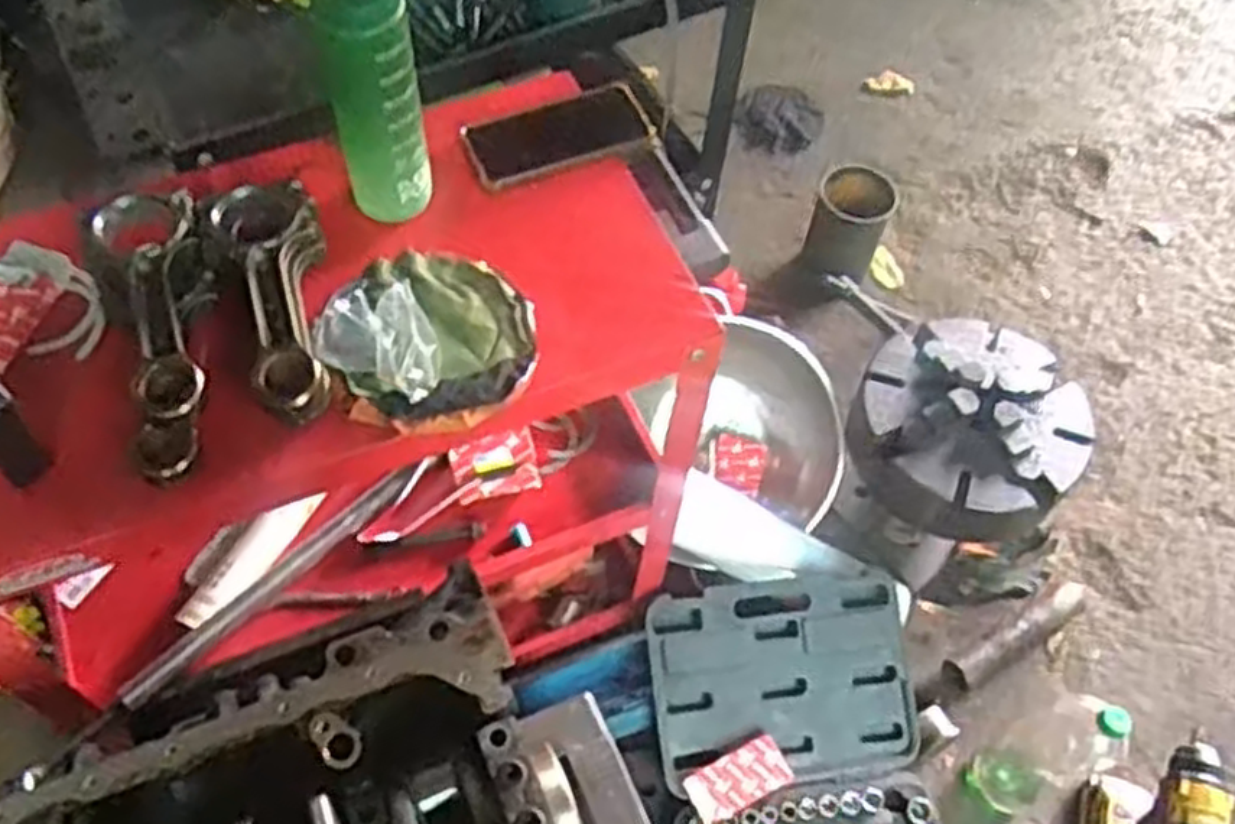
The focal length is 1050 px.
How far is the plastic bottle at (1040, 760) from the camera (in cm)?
123.5
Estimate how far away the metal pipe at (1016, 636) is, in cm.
143.4
